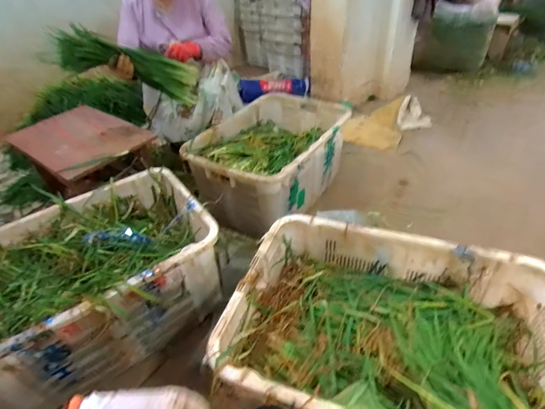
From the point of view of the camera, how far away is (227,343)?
0.728 meters

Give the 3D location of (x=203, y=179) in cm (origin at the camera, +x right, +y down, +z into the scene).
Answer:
(-29.2, -10.4, 142.3)

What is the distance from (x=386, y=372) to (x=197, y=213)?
679 mm

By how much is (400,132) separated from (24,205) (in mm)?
2252

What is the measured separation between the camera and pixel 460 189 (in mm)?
1582

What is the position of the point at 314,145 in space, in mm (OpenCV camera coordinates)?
(166, -234, 1339)

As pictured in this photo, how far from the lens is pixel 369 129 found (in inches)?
84.13

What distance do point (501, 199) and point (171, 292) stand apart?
4.609 ft

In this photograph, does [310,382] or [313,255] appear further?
[313,255]

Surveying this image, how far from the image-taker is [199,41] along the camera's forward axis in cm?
158.6

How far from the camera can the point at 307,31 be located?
265.1cm

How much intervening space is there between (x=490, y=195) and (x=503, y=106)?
1.211 meters

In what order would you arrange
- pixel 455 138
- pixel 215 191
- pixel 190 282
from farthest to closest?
pixel 455 138 > pixel 215 191 > pixel 190 282

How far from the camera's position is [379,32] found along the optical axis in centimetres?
229.7

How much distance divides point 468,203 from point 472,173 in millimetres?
259

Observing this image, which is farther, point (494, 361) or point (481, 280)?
point (481, 280)

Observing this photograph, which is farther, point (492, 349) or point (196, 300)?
point (196, 300)

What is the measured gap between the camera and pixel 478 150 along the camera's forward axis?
1890 millimetres

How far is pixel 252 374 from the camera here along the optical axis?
2.032ft

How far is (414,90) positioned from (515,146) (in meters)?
0.938

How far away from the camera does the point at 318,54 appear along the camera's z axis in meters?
2.354

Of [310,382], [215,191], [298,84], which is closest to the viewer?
[310,382]

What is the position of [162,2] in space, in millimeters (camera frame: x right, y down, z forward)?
(-505, -932, 1555)
